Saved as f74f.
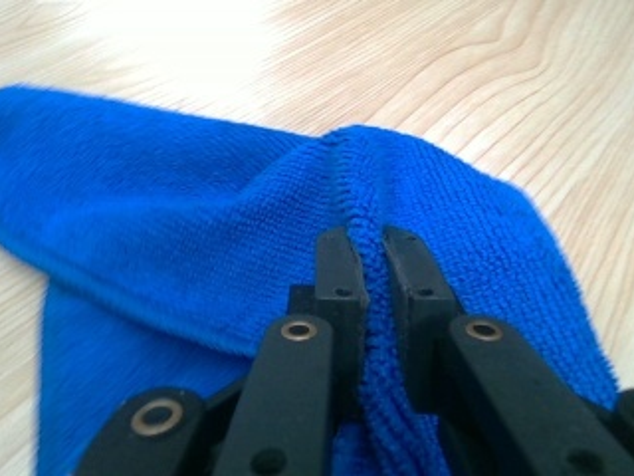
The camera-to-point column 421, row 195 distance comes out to 13.9 cm.
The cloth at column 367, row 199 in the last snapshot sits 12.6 cm from the camera.
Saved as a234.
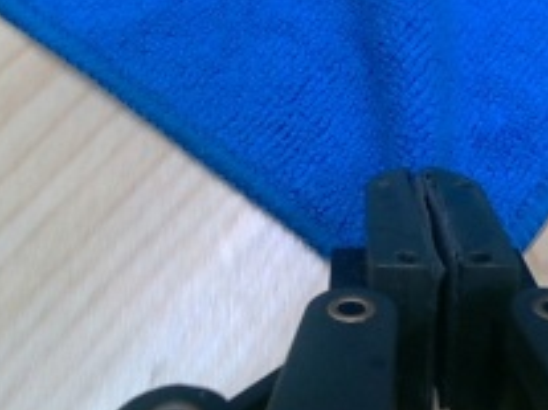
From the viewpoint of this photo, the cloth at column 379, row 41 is 12.5 cm away.
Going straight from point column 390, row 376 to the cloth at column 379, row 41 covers 8.6 cm.
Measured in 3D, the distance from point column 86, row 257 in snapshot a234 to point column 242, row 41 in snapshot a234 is 5.9 cm.
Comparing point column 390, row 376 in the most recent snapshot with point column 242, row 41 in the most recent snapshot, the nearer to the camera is point column 390, row 376 in the most recent snapshot.
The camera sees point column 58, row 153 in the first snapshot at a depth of 15.4 cm.
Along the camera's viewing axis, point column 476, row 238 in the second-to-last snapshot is 12.7 cm out.
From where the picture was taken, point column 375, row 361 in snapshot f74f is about 8.9 cm away.
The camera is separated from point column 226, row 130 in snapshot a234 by 12.8 cm.
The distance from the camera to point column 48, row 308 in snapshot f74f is 12.2 cm.
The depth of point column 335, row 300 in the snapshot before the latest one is 7.7 cm.
